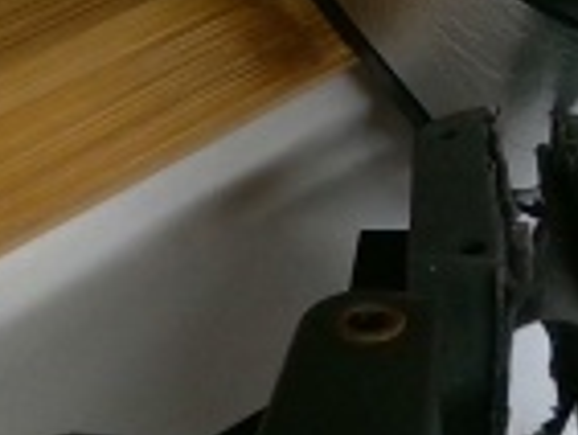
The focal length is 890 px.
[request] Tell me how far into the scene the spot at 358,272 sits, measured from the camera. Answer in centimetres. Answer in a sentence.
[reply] From where the picture was taken, the spot at 358,272 is about 8.8 centimeters away.
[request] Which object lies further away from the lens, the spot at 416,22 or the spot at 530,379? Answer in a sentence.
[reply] Measured from the camera, the farther of the spot at 416,22 and the spot at 530,379 is the spot at 530,379.
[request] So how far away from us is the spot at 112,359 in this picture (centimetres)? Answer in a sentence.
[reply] As far as I can tell, the spot at 112,359 is 12.7 centimeters from the camera.
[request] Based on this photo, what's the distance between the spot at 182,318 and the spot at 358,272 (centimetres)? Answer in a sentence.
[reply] The Euclidean distance from the spot at 182,318 to the spot at 358,272 measures 4.7 centimeters.
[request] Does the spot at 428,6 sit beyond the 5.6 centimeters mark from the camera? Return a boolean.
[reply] True
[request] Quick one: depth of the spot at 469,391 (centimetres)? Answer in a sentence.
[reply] From where the picture was taken, the spot at 469,391 is about 7.7 centimeters away.
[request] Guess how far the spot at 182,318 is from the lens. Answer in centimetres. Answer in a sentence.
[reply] Relative to the camera, the spot at 182,318 sits at a depth of 12.9 centimeters.
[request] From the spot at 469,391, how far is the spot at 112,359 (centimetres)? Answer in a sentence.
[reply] A string stretched from the spot at 469,391 to the spot at 112,359 would measure 6.3 centimeters.
